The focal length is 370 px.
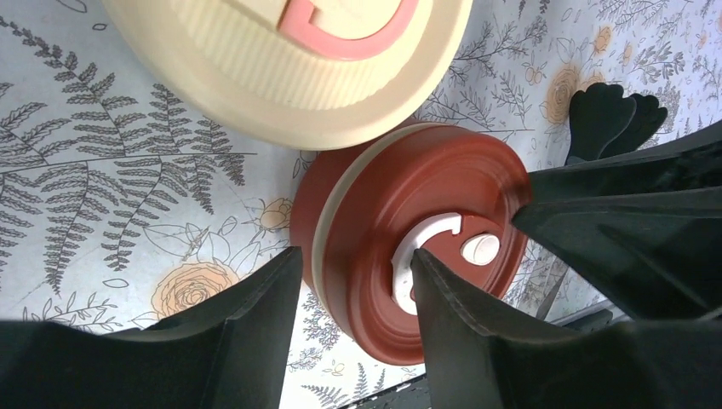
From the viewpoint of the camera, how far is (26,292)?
143 millimetres

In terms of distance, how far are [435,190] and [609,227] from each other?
0.259ft

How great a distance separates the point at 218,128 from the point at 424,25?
0.313 feet

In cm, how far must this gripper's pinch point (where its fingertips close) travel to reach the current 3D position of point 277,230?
6.0

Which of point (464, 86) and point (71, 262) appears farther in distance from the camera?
point (464, 86)

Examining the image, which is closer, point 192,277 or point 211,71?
point 211,71

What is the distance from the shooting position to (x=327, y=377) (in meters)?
0.248

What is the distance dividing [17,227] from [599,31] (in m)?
0.373

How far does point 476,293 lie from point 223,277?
0.442ft

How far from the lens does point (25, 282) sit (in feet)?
0.465

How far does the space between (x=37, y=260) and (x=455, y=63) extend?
0.736 feet

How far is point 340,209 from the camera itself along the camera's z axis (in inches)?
5.76

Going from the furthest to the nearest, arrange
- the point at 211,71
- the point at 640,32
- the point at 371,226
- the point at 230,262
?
the point at 640,32 > the point at 230,262 > the point at 371,226 > the point at 211,71

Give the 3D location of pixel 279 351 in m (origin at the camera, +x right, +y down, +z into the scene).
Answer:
(-0.025, 0.042, 0.109)

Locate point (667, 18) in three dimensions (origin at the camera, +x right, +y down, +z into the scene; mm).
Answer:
(273, -170, 325)

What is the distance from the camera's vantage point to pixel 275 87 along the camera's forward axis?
4.27 inches

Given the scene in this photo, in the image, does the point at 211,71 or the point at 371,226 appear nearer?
the point at 211,71

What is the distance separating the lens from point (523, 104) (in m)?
0.261

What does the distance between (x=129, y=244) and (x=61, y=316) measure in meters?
0.040

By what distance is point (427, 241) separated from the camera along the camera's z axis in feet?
0.507

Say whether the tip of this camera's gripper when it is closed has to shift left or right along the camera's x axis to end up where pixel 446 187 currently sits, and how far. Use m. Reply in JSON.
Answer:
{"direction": "right", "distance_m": 0.037}

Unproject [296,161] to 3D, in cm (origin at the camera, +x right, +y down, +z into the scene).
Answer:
(-3.3, -2.4, 18.5)

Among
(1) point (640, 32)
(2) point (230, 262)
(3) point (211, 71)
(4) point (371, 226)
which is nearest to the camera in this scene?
(3) point (211, 71)

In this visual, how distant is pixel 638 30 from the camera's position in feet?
1.005

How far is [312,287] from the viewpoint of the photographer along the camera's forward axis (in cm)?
17.9

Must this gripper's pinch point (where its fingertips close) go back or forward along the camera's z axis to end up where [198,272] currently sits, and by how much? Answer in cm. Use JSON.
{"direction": "forward", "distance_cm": 2.8}

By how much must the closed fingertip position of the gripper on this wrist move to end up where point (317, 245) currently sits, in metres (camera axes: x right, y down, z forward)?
(-0.017, -0.003, 0.006)
